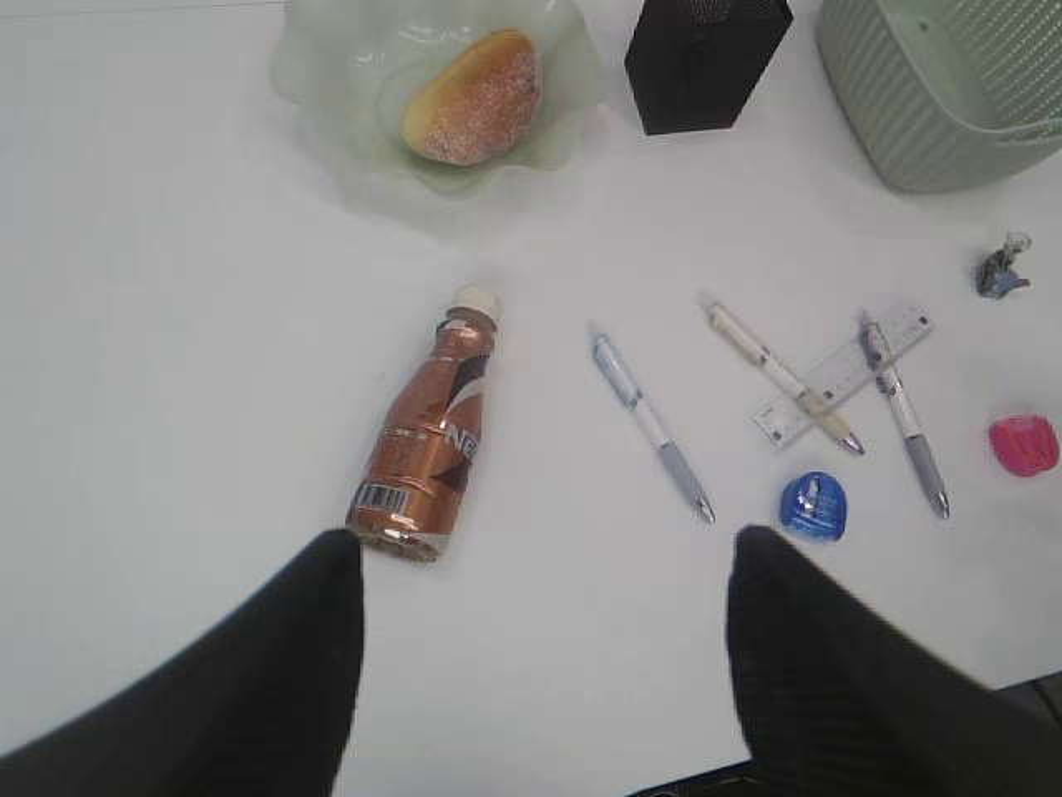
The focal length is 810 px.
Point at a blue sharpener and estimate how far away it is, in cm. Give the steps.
Pixel: (813, 510)
Endpoints: (780, 502), (846, 509)
Span in pixels = sqrt((846 - 780)**2 + (509 - 502)**2) = 66 px
Actual span ~ 3.9 cm
Depth = focal length * actual span / span in pixels = 810 * 3.9 / 66 = 47.9 cm
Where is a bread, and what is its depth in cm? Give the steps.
Pixel: (473, 112)
Endpoints: (424, 155), (539, 54)
Span in pixels = sqrt((539 - 424)**2 + (155 - 54)**2) = 153 px
Actual span ~ 10.6 cm
Depth = focal length * actual span / span in pixels = 810 * 10.6 / 153 = 56.1 cm
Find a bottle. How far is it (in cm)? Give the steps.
Pixel: (407, 498)
Endpoints: (392, 406), (480, 436)
Span in pixels = sqrt((480 - 392)**2 + (436 - 406)**2) = 93 px
Actual span ~ 5.3 cm
Depth = focal length * actual span / span in pixels = 810 * 5.3 / 93 = 46.2 cm
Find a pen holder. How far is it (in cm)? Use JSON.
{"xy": [699, 53], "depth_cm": 54.6}
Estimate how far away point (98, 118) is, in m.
0.555
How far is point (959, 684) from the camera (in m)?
0.079
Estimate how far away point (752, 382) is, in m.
0.550
